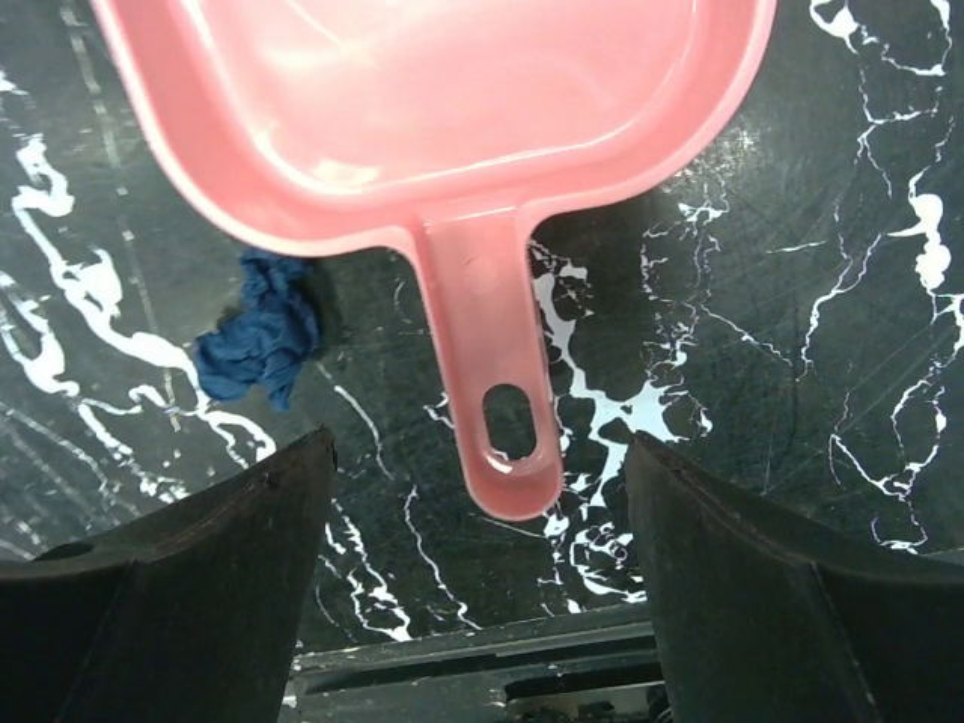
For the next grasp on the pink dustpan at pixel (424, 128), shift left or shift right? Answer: left
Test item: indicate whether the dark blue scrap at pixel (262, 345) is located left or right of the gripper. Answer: left
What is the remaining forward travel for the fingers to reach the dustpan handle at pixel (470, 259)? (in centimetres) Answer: 3.0
